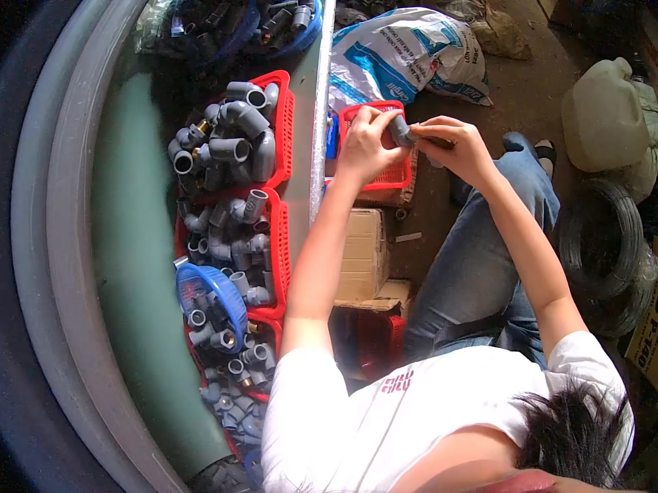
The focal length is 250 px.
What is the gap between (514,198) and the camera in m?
0.280

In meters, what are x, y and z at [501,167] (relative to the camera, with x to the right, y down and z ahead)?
(0.272, -0.129, 0.320)

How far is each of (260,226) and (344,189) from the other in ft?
0.472

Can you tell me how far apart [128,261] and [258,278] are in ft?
1.018

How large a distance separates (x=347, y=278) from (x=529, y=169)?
1.833 feet

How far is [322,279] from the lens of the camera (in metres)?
0.366

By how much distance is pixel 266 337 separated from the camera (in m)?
0.440

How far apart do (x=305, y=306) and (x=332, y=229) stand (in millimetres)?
118

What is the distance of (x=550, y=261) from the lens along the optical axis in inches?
10.00

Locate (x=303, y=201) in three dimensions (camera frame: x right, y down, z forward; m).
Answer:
(-0.042, -0.075, 0.421)

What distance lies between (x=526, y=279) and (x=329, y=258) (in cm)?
30.2

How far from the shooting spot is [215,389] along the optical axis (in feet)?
1.517

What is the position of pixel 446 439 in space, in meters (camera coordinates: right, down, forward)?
(0.098, 0.166, 0.152)

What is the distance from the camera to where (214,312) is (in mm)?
398

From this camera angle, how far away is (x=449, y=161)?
1.018 ft

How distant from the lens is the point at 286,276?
0.420 meters

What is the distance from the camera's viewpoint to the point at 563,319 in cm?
22.2
